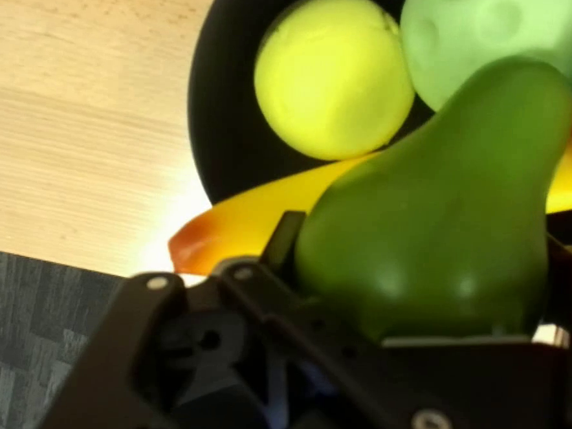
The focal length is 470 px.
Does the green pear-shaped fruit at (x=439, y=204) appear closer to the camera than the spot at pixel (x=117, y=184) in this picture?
yes
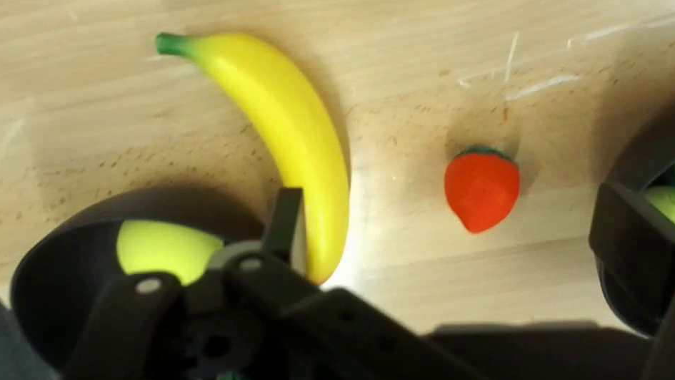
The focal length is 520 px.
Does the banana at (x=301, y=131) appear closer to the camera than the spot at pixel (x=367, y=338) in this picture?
no
